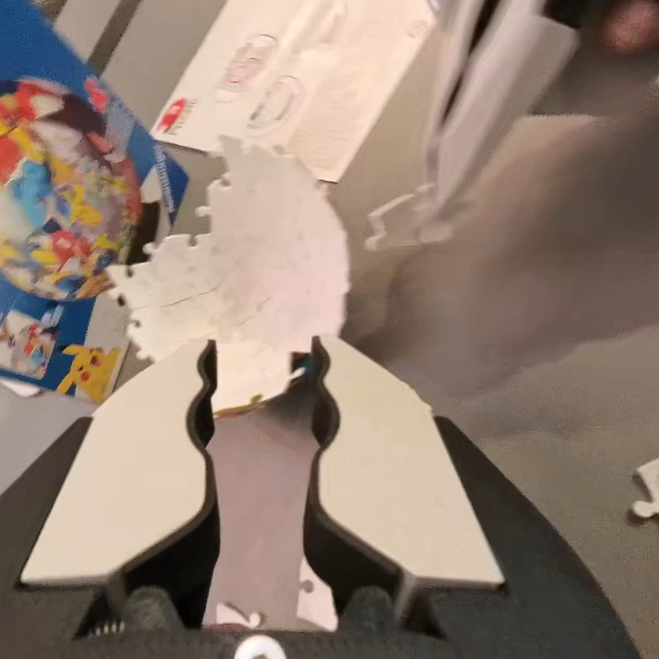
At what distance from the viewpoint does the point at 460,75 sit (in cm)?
17.0

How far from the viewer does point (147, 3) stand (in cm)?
46.3

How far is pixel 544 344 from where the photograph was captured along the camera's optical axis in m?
0.202

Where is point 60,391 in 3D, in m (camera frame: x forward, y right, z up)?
(0.239, -0.171, -0.040)

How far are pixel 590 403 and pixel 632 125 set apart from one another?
0.132 meters

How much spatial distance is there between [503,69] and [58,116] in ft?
0.745

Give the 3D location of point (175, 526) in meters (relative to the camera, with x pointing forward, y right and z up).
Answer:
(0.062, -0.025, -0.032)

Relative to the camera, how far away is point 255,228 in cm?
22.2

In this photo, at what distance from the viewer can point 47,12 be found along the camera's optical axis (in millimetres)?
2429

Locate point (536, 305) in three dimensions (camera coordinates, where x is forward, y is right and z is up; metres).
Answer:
(0.210, 0.090, 0.008)

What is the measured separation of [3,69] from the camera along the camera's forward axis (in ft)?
0.669

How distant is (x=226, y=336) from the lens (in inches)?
9.04

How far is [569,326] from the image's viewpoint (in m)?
0.202

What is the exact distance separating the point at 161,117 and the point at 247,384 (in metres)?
0.300

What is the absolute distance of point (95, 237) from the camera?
258mm

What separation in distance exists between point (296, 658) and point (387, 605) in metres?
0.016

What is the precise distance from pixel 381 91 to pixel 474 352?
0.601ft
